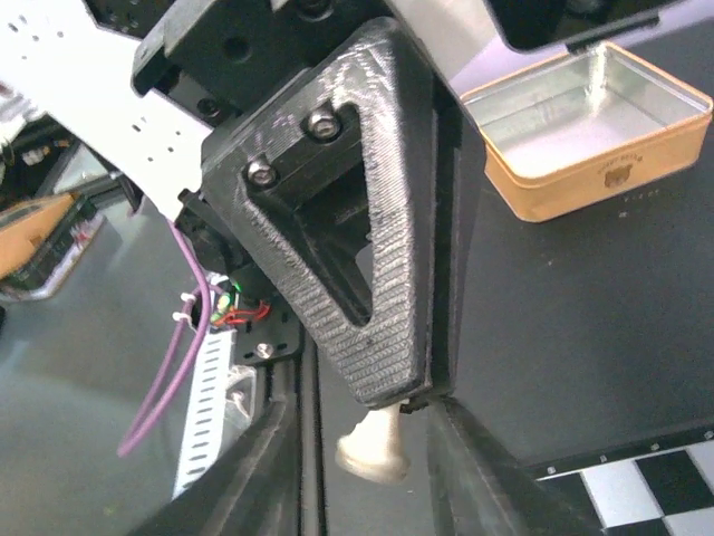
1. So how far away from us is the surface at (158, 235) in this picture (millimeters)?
Depth: 634 millimeters.
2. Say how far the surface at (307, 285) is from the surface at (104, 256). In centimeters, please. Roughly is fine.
It's about 66 centimeters.
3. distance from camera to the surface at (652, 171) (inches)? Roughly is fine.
Maybe 16 inches.
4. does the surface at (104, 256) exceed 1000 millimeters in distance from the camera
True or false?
false
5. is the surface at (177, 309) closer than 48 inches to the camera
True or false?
true
